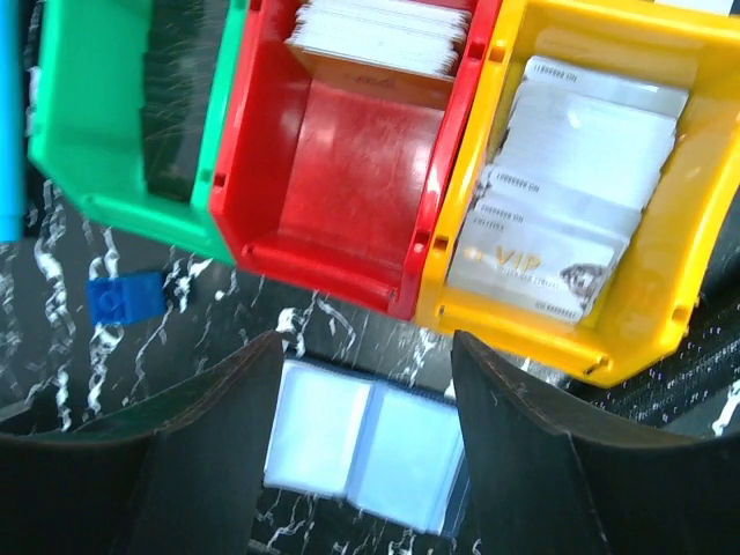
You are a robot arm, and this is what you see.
Q1. So how far away from us is the blue block at (127,300) in this picture?
A) 17 inches B) 34 inches C) 24 inches D) 12 inches
A1. D

Q2. is the blue block at (127,300) over 0.6 inches wide
A) No B) Yes
A2. B

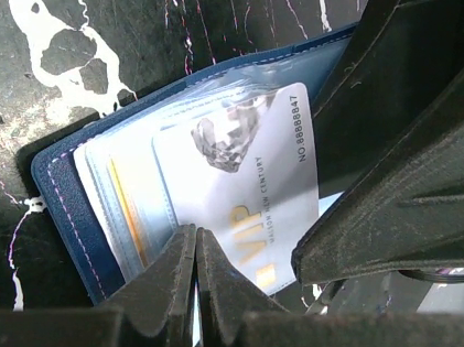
Q3. So how far away from us is the white credit card at (238,164) in this picture?
A) 19 inches B) 13 inches C) 6 inches D) 9 inches
A3. C

Q4. is the white credit card at (238,164) over 1 inch wide
A) Yes B) No
A4. A

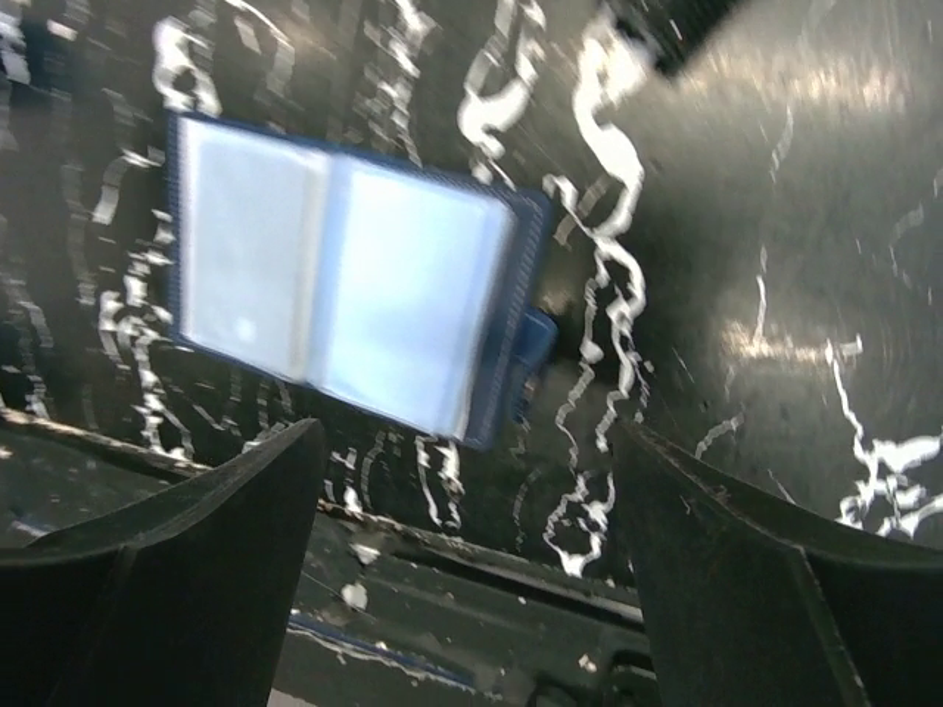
Q5. So how far away from us is the card holder at (364,279) in this picture?
A) 4 inches B) 19 inches C) 9 inches
A5. C

Q6. is the card holder at (364,279) over 5.3 inches wide
A) Yes B) No
A6. B

